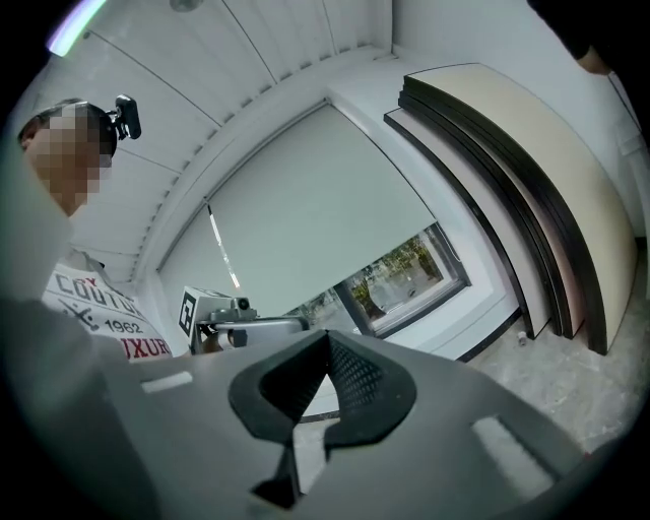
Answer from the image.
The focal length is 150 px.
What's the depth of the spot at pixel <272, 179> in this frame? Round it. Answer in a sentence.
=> In camera coordinates, the spot at pixel <272, 179> has a depth of 1.3 meters.
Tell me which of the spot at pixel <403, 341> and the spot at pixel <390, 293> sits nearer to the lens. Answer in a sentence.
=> Depth-wise, of the spot at pixel <403, 341> and the spot at pixel <390, 293>, the nearer is the spot at pixel <403, 341>.
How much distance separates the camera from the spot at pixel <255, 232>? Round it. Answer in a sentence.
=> Looking through the camera, the spot at pixel <255, 232> is about 1.3 meters away.
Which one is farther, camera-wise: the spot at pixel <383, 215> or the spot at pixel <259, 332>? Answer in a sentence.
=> Of the spot at pixel <383, 215> and the spot at pixel <259, 332>, the more remote from the camera is the spot at pixel <383, 215>.
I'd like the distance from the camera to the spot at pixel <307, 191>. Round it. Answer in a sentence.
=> The spot at pixel <307, 191> lies at roughly 1.2 meters from the camera.
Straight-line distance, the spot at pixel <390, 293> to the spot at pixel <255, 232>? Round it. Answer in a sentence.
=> The Euclidean distance from the spot at pixel <390, 293> to the spot at pixel <255, 232> measures 1.3 meters.
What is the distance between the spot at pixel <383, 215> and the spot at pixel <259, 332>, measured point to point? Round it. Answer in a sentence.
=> As the crow flies, the spot at pixel <383, 215> to the spot at pixel <259, 332> is 1.1 meters.
